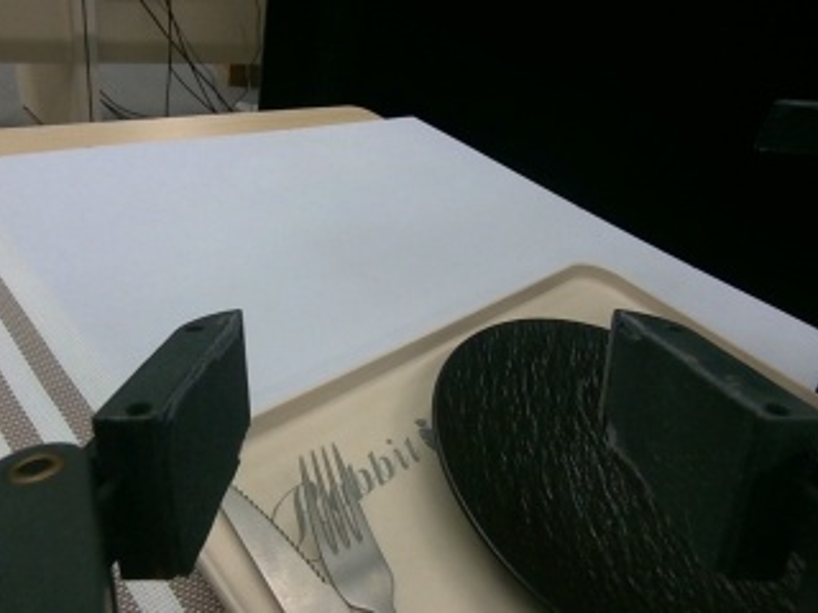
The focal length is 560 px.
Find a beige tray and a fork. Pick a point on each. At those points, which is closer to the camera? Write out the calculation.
Beige tray: at (364, 415), depth: about 28.4 cm
Fork: at (356, 565), depth: about 22.0 cm
Compare the depths: 22.0 < 28.4
Closer: fork
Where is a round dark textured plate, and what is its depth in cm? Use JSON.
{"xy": [566, 517], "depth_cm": 24.9}
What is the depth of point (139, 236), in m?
0.369
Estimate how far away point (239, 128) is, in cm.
58.4
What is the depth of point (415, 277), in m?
0.406
